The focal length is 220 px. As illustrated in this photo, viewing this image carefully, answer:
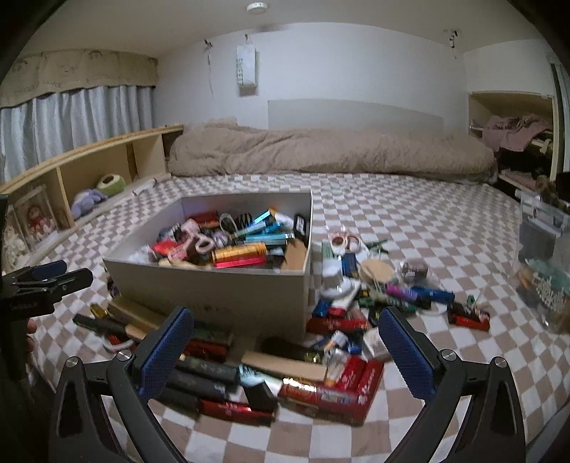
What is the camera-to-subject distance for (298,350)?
0.745 ft

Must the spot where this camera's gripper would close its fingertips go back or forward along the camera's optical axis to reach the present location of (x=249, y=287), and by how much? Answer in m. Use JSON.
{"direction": "forward", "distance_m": 0.094}

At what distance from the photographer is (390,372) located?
20.1 centimetres

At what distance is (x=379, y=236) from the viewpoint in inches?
19.16

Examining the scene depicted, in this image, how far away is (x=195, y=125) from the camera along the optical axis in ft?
3.75

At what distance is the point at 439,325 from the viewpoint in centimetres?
24.7

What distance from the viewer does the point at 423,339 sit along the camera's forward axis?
0.07 metres

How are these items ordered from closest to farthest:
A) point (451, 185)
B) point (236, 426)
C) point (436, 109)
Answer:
point (236, 426)
point (451, 185)
point (436, 109)

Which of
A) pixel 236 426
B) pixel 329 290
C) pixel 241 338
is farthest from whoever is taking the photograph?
pixel 329 290

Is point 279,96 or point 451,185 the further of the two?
point 279,96

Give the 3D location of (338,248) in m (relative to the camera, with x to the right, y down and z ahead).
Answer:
(0.101, 0.007, 0.424)

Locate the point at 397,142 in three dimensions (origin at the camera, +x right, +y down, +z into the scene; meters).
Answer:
(0.546, -0.508, 0.905)

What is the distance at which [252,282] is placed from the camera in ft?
0.72

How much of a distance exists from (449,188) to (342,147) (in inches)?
21.97

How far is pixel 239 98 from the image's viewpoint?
114.5 centimetres

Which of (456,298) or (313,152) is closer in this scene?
(456,298)

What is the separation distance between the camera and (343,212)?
61.1cm

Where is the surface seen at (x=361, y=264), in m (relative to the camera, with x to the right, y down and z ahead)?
(0.123, 0.033, 0.352)

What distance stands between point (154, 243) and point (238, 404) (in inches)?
13.26

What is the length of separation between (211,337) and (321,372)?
14.1 cm

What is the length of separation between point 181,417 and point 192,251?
0.774 feet

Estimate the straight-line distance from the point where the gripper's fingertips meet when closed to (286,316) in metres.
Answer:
0.12

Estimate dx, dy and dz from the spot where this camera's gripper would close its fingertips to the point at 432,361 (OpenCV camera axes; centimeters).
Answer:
(5.3, 0.7, -6.9)

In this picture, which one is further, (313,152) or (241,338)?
(313,152)

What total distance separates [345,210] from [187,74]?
1.44m

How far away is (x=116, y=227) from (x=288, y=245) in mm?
617

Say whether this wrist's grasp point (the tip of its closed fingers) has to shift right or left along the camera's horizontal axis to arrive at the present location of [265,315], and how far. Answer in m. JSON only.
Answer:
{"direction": "left", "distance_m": 0.027}
